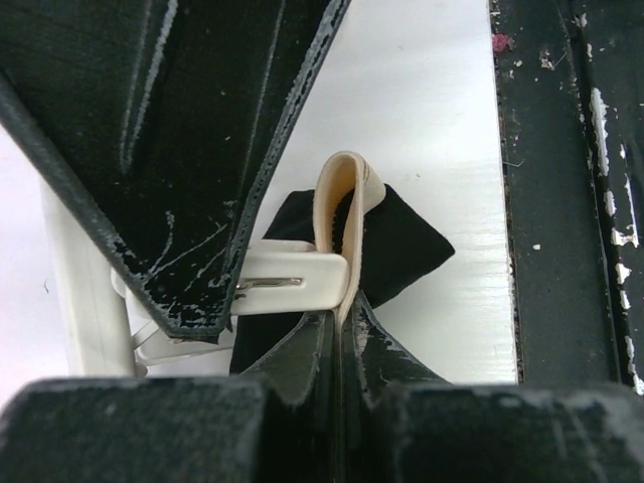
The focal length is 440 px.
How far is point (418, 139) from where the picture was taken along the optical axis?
242 millimetres

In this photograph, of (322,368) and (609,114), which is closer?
(322,368)

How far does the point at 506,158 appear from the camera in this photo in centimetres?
23.8

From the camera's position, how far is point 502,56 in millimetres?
253

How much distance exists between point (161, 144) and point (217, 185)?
1.2cm

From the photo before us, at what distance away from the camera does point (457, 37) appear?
24.9 centimetres

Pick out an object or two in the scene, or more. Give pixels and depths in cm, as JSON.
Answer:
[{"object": "black underwear", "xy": [401, 242], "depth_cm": 16.5}, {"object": "black base plate", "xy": [618, 201], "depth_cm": 19.6}]

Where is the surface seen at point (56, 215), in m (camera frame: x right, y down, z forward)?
(-0.059, -0.006, 0.100)

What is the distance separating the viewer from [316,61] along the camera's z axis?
73 mm

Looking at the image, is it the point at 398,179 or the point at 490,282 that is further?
the point at 398,179

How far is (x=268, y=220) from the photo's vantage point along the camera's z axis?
0.850ft

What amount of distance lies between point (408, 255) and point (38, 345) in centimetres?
27.1

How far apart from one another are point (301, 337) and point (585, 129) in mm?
212

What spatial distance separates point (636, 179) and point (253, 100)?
19.9 centimetres

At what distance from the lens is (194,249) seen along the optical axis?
8.2 cm

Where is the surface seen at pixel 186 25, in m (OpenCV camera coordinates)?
(-0.021, -0.034, 0.069)

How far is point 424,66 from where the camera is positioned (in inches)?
9.92

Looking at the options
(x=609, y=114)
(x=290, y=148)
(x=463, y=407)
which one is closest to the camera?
(x=463, y=407)
